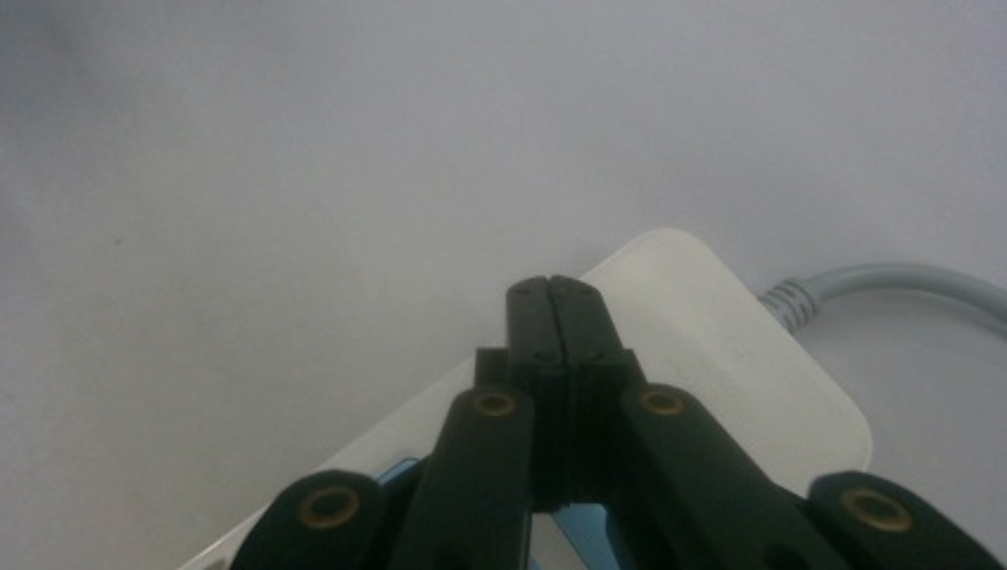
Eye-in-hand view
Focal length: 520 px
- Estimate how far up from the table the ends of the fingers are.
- The drop is 41 mm.
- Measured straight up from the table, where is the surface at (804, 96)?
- Its height is 0 mm.
